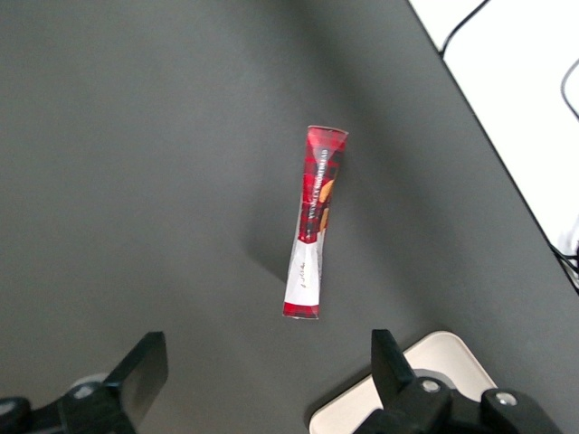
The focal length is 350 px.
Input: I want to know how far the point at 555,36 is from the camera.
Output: 17.3 in from the camera.
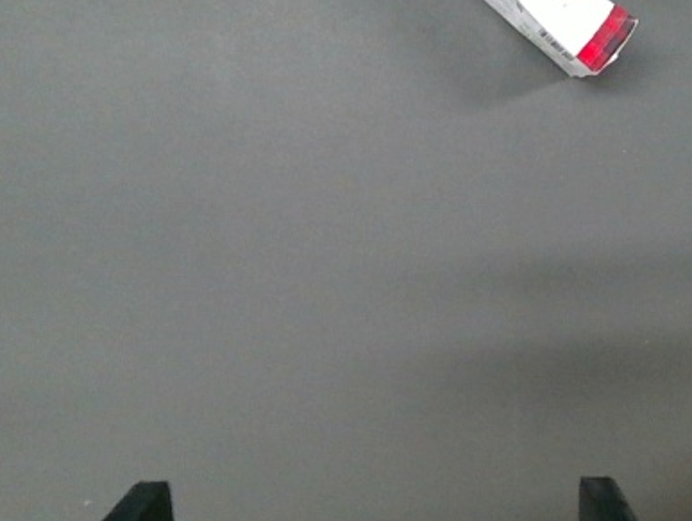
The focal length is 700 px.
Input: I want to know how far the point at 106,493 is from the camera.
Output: 25.0 in from the camera.
